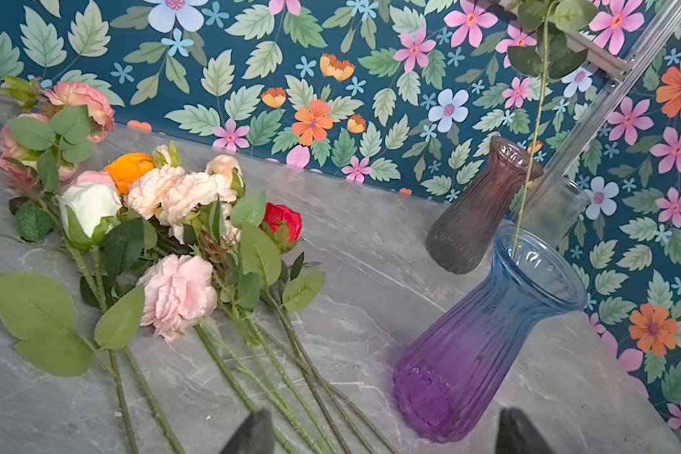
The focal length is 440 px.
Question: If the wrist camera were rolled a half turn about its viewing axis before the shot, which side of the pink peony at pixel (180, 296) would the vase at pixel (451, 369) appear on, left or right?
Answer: left

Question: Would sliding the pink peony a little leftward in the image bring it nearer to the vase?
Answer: no

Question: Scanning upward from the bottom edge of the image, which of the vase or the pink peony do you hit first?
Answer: the vase

